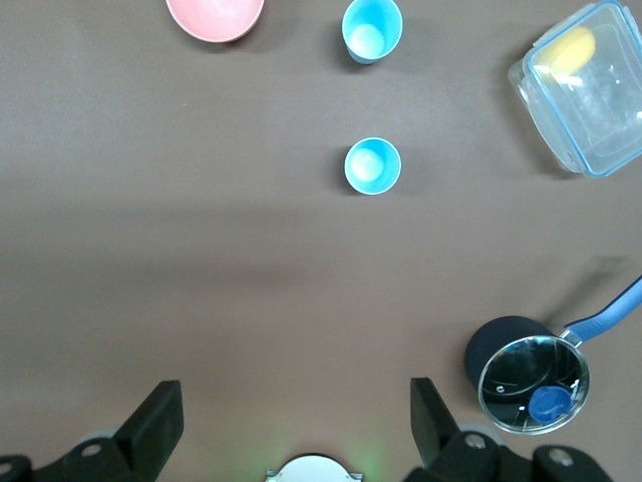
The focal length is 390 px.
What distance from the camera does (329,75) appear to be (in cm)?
58.3

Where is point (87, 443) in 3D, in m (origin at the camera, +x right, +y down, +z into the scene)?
(-0.064, 0.054, 0.104)

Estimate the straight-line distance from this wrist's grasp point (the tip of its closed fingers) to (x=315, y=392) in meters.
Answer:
0.57

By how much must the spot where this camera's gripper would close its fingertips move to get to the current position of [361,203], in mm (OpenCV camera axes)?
(72, -123, 460)

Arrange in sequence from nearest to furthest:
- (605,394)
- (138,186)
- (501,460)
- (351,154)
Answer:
(501,460)
(351,154)
(138,186)
(605,394)

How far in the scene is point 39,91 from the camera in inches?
23.46

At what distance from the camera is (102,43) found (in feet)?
1.90

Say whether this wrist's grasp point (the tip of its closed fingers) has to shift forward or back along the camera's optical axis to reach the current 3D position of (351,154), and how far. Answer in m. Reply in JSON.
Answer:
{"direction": "forward", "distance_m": 0.421}

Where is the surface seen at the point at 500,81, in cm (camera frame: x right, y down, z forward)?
(26.5, -24.1, 57.8)

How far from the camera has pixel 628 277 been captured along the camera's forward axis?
2.095 feet

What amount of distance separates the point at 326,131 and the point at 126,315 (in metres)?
0.47

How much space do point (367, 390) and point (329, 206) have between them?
33.8 centimetres

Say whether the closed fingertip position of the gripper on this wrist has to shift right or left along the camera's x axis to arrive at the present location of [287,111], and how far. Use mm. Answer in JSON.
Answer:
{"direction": "left", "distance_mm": 45}

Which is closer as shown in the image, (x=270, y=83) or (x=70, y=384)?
(x=270, y=83)

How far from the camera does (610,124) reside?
0.55 metres

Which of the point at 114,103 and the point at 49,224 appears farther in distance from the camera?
the point at 49,224

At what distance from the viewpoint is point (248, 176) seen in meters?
0.62

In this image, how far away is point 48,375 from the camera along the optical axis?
705 millimetres

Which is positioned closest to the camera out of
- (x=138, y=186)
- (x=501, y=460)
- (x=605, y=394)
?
(x=501, y=460)

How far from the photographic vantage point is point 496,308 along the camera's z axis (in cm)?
65.7

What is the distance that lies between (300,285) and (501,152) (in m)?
0.38

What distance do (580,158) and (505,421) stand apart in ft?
1.38

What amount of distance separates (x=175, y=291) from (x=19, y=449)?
45.8 centimetres

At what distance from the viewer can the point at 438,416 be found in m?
0.12

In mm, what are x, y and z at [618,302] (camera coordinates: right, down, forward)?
(435, 89, 568)

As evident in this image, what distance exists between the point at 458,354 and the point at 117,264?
0.61 metres

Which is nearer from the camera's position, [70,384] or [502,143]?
[502,143]
